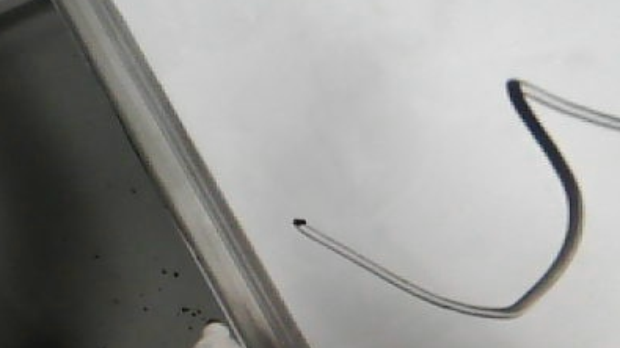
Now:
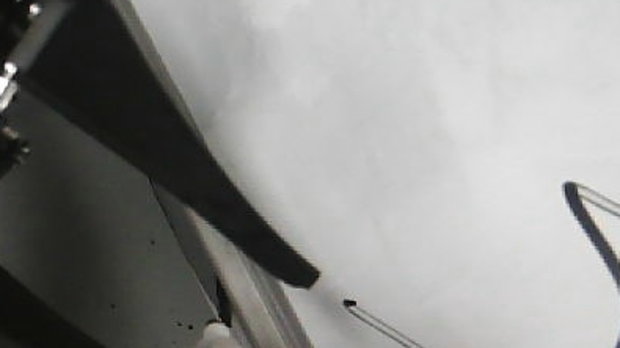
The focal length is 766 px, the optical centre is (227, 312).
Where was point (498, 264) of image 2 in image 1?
[443, 170]
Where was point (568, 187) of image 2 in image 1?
[512, 84]
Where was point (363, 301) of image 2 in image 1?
[312, 220]
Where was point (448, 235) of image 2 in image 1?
[393, 144]
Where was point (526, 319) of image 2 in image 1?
[472, 225]
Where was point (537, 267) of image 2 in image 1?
[482, 171]
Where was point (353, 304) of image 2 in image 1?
[303, 223]
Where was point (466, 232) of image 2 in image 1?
[412, 140]
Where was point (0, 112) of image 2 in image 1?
moved
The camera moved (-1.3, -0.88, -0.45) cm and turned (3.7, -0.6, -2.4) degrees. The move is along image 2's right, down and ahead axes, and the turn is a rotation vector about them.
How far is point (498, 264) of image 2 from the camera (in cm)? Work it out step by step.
Match in image 1: (443, 170)
Lens distortion: small
With the camera's turn undone = (443, 170) rotated by (-3.7, 0.6, 2.4) degrees = (454, 230)
Shift in x = 454 - 498 = -44 px
Pixels from centre = 454 - 227 = 227 px
Depth = (focal length * move right - pixels from centre * move ahead) / shift = (766 * (-1.3) - 227 * (-0.45)) / (-44) = (-995.8 - (-102.15)) / (-44) = -893.65 / (-44) = 20.3 cm
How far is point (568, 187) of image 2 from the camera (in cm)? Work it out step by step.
Match in image 1: (512, 84)
Lens distortion: small
With the camera's turn undone = (512, 84) rotated by (-3.7, 0.6, 2.4) degrees = (525, 148)
Shift in x = 525 - 568 = -43 px
Pixels from centre = 525 - 227 = 298 px
Depth = (focal length * move right - pixels from centre * move ahead) / shift = (766 * (-1.3) - 298 * (-0.45)) / (-43) = (-995.8 - (-134.1)) / (-43) = -861.7 / (-43) = 20.0 cm
